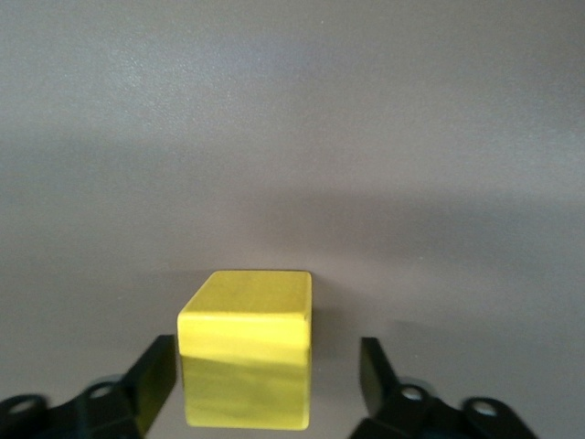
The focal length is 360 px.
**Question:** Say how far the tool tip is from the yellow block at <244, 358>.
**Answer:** I estimate 3.7 centimetres.

